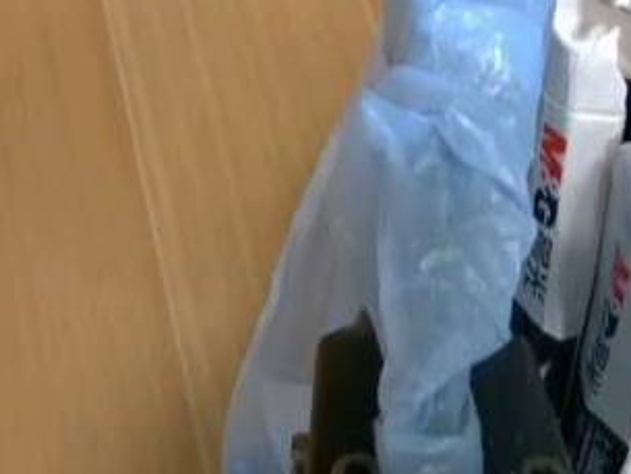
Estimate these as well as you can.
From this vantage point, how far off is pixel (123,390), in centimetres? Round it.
32 centimetres
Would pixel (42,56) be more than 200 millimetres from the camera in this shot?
Yes
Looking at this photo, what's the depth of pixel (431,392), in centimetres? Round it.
9 centimetres
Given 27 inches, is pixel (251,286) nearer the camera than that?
Yes
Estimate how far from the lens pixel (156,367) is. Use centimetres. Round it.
32 centimetres
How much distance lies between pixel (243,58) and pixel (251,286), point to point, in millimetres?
109 millimetres
